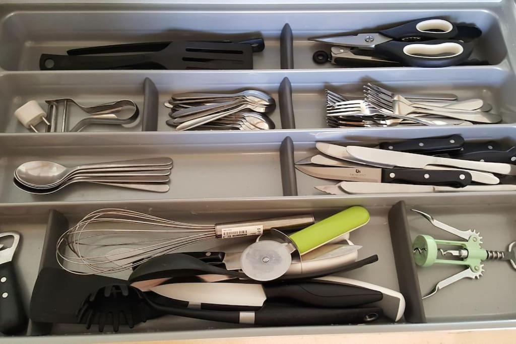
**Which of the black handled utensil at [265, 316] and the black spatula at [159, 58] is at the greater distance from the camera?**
black spatula

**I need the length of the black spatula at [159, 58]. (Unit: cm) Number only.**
27.0

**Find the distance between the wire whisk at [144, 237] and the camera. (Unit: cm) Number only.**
81.9

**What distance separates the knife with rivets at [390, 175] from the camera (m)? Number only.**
0.839

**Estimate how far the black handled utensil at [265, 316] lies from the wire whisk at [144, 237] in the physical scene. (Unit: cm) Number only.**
17.3

